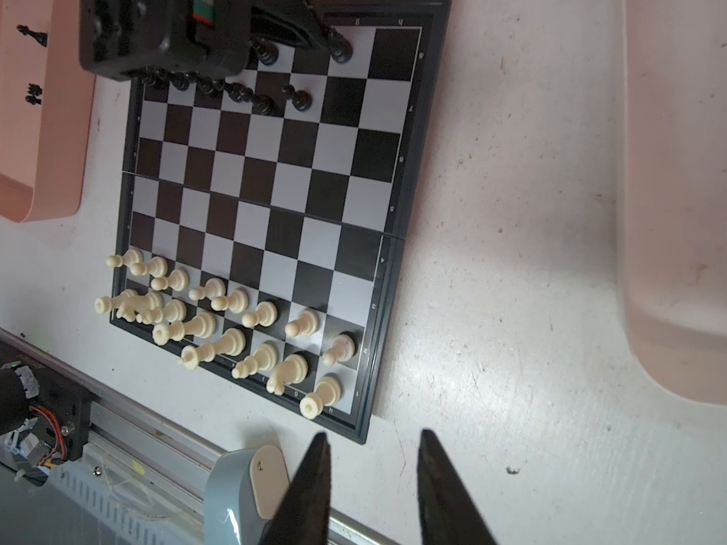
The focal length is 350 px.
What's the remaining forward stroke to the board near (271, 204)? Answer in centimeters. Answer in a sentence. In the gripper's forward direction, the gap from the tips to the board near (271, 204) measures 16.5 centimeters.
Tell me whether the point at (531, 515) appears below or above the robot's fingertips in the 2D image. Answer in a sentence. The point at (531, 515) appears below the robot's fingertips in the 2D image.
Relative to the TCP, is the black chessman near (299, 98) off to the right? no
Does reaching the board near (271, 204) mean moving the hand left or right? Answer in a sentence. In this image, the board near (271, 204) sits on the gripper's left.
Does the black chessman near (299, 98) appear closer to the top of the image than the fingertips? Yes.
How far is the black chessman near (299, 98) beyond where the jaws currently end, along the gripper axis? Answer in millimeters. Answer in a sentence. Looking down the gripper's axis, the fingertips are behind the black chessman near (299, 98) by 174 millimeters.
